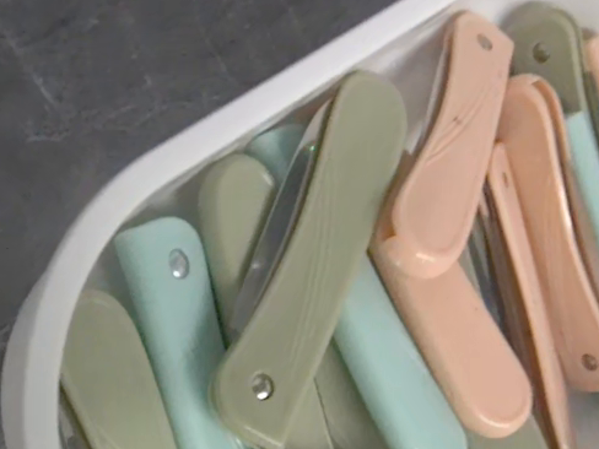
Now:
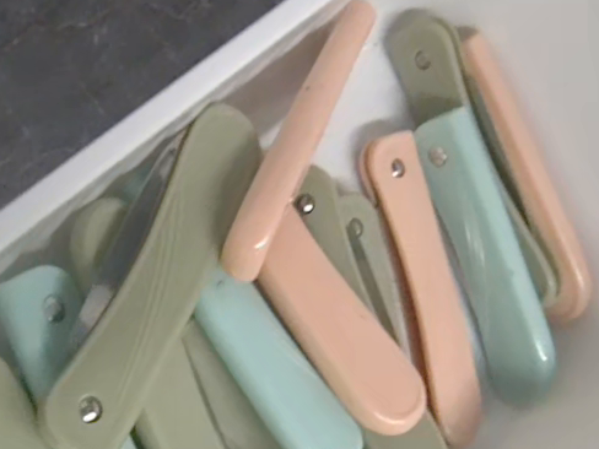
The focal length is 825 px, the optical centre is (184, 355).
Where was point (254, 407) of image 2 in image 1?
[362, 395]
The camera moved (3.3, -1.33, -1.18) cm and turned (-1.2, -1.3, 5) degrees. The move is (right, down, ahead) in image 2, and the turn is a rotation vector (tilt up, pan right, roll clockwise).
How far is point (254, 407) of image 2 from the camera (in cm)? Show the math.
Match in image 1: (362, 395)
Lens distortion: small
Corrected for the turn = (362, 395) rotated by (1.2, 1.3, -5) degrees = (384, 361)
Disparity in x = 384 − 254 = 130 px
Pixels from centre = 384 − 184 = 200 px
Depth = (focal length × move right − pixels from centre × move ahead) ÷ disparity = (825 × 3.3 − 200 × (-1.18)) ÷ 130 = (2722.5 − (-236)) ÷ 130 = 2958.5 ÷ 130 = 22.8 cm
